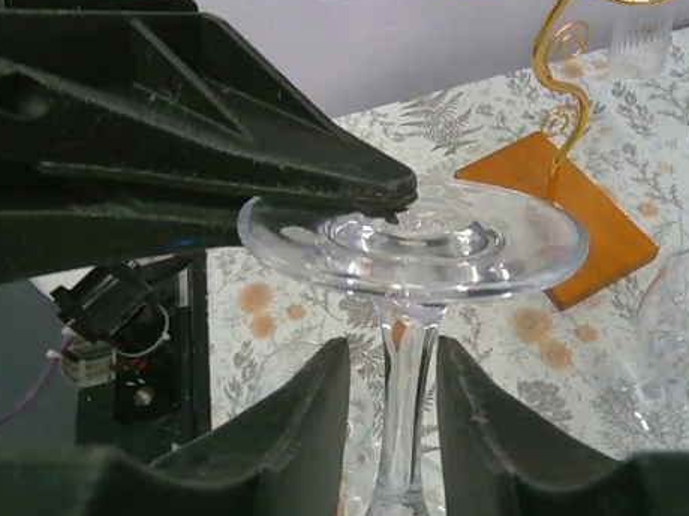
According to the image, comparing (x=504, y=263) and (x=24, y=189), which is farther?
(x=24, y=189)

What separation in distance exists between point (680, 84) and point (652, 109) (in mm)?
61

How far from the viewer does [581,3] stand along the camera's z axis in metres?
0.767

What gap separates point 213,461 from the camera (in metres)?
0.074

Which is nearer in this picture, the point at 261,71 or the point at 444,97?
the point at 261,71

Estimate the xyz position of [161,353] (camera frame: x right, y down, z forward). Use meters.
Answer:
(-0.197, 0.104, 0.652)

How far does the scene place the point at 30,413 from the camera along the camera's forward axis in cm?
65.6

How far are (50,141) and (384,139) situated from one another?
0.677 meters

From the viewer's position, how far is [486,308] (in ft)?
1.973

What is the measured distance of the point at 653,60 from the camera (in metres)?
0.753

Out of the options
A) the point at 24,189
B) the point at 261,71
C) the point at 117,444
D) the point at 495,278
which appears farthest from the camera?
the point at 117,444

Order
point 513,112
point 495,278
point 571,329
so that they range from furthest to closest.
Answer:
point 513,112 → point 571,329 → point 495,278

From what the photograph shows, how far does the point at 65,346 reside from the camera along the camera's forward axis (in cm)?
69.3

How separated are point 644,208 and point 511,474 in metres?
0.650

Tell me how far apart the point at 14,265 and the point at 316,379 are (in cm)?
7.1

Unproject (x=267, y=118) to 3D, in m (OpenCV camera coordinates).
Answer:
(-0.018, -0.033, 0.144)

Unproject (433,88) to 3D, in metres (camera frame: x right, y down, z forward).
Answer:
(0.129, -0.243, 0.845)

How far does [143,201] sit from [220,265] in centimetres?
58.9

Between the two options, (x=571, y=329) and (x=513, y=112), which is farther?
(x=513, y=112)

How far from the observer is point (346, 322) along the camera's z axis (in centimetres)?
63.0

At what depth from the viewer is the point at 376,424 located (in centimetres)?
55.8

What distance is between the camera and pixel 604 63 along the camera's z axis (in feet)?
2.525

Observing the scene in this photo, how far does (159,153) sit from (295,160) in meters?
0.027
